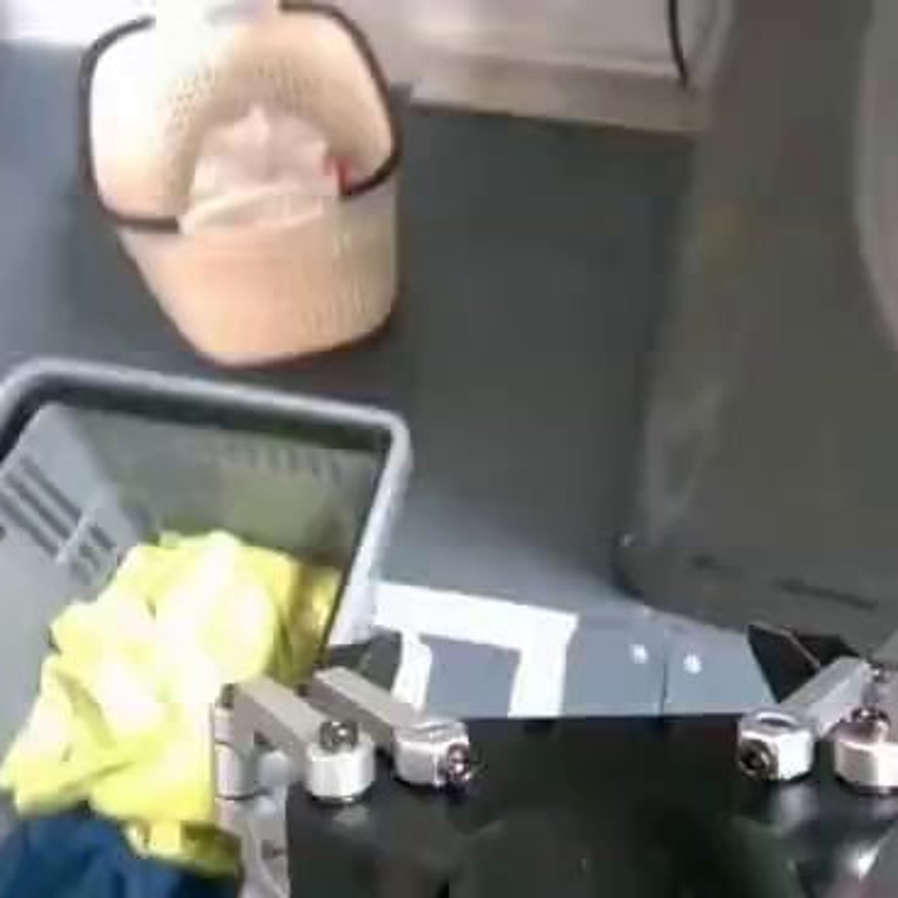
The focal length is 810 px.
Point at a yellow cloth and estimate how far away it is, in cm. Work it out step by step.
Pixel: (157, 672)
Opposite edges: (119, 820), (224, 534)
Apparent size = sqrt((224 - 119)^2 + (820 - 534)^2) = 305 px
Real size ≈ 21.6 cm
Depth = focal length * real size / apparent size = 810 * 21.6 / 305 = 57.4 cm
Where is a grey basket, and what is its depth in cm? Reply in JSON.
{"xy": [132, 462], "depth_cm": 62.1}
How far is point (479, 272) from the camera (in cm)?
98.9
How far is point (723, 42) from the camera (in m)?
0.34
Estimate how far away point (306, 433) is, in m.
0.56
